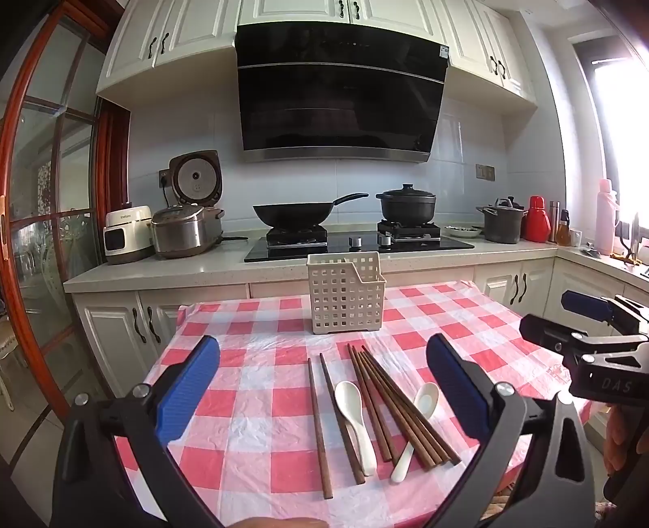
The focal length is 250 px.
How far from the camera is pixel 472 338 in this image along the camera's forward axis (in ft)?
1.40

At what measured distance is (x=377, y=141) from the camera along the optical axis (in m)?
1.04

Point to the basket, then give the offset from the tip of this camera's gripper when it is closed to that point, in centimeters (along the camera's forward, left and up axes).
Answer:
[347, 296], offset (34.0, -4.5, -2.1)

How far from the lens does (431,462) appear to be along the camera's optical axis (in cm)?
18.5

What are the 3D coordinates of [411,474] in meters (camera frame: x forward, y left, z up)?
(0.183, -0.093, -0.218)

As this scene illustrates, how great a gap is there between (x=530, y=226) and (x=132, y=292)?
173.0 centimetres

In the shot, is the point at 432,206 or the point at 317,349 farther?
the point at 432,206

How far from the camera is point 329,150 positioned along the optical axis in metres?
1.05

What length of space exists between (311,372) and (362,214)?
3.311 feet

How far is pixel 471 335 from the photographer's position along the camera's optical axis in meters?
0.43

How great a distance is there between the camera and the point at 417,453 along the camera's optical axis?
20.6cm

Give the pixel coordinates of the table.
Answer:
(260, 325)

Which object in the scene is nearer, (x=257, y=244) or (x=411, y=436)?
(x=411, y=436)

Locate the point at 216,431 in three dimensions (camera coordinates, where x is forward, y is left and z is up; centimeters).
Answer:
(25.0, 13.8, -21.0)

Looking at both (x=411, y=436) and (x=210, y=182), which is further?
(x=210, y=182)

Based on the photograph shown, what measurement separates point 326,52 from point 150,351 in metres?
1.29

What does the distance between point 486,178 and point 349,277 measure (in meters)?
1.44

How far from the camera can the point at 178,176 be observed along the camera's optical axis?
0.97m

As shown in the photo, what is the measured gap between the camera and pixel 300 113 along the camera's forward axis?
0.91m
